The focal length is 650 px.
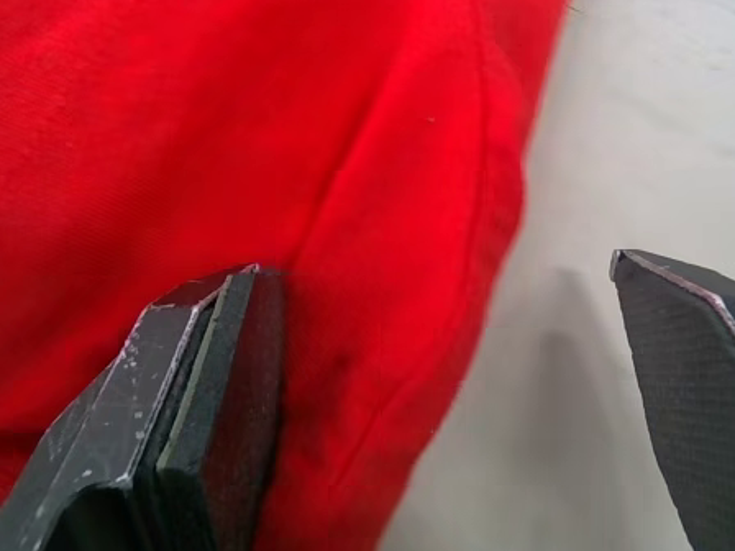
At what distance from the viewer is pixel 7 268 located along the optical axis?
3.18 inches

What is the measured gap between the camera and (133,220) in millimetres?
88

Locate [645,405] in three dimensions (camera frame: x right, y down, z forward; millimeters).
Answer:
(37, 17, 85)

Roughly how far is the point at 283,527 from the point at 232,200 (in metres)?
0.045

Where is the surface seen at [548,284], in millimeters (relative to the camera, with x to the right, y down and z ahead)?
(32, 2, 114)

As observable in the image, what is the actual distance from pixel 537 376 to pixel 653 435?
0.083 feet

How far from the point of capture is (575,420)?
4.10 inches

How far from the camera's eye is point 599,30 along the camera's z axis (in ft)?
0.476

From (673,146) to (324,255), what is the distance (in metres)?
0.082

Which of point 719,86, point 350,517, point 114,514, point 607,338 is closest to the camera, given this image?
point 114,514

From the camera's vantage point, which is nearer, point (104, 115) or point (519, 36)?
point (104, 115)

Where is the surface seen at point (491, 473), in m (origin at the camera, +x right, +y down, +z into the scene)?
(0.019, 0.030, 0.100)

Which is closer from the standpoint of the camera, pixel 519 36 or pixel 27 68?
pixel 27 68

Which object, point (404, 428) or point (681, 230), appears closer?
point (404, 428)

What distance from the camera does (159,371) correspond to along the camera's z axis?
6.5cm

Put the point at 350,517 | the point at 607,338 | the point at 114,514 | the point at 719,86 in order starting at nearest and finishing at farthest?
the point at 114,514
the point at 350,517
the point at 607,338
the point at 719,86

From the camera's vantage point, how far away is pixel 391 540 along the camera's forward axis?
9.5 cm

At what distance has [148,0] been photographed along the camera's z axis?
92 millimetres

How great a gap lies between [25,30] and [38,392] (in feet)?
0.160

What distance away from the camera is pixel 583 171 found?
0.414 ft

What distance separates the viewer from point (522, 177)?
4.05 inches

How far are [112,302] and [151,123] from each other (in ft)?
0.083

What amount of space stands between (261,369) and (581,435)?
0.055 m
